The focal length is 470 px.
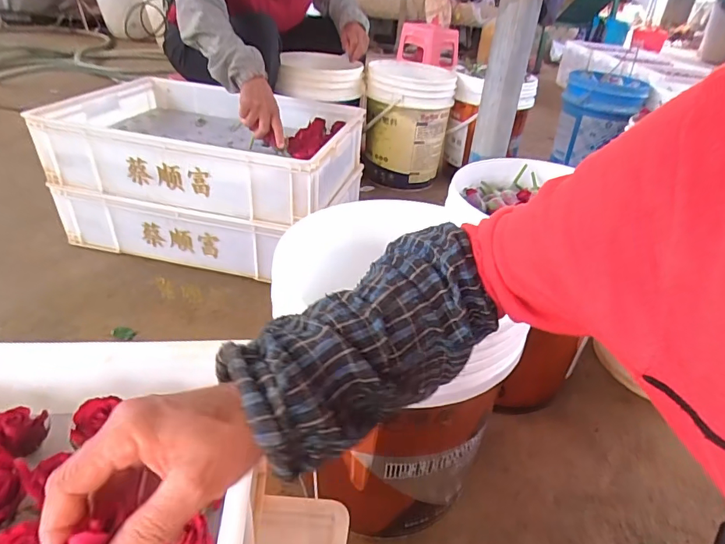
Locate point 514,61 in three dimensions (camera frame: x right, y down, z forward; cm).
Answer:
(28.5, -39.3, 84.9)

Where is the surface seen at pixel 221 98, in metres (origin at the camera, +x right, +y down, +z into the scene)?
(-0.378, -0.472, 1.310)

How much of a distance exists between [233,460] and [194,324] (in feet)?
3.029

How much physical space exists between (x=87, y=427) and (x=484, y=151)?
0.832 meters

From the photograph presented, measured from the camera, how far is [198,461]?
0.809 ft

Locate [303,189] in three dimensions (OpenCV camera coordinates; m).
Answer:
(-0.116, -0.167, 0.961)

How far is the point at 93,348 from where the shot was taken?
471mm

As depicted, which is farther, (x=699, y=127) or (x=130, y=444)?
(x=130, y=444)

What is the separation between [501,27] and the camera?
0.823m

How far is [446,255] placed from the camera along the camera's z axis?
1.119 feet

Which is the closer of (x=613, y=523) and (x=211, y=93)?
(x=613, y=523)

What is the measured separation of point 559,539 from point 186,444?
24.20 inches

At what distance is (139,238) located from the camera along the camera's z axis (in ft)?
3.712

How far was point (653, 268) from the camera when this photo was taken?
218 millimetres

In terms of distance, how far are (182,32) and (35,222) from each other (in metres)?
0.574

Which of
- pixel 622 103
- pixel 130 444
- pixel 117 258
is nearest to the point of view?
pixel 130 444

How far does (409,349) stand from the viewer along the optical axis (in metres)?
0.334

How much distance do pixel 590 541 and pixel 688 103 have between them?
2.161ft

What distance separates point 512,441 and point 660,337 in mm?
599

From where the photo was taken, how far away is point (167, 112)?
1.326m

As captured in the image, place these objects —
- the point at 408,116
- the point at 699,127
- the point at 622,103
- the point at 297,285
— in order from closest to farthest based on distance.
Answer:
the point at 699,127, the point at 297,285, the point at 408,116, the point at 622,103

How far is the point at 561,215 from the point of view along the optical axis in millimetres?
274

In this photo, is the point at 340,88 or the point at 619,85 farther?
the point at 619,85
